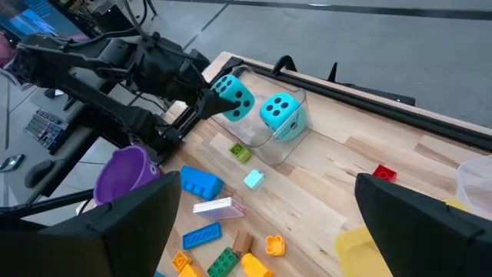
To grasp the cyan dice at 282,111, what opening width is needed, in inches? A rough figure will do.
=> That'd be about 3in.
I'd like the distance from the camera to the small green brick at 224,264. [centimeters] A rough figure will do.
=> It's 49cm away.
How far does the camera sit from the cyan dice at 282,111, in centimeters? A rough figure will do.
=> Maybe 55cm.
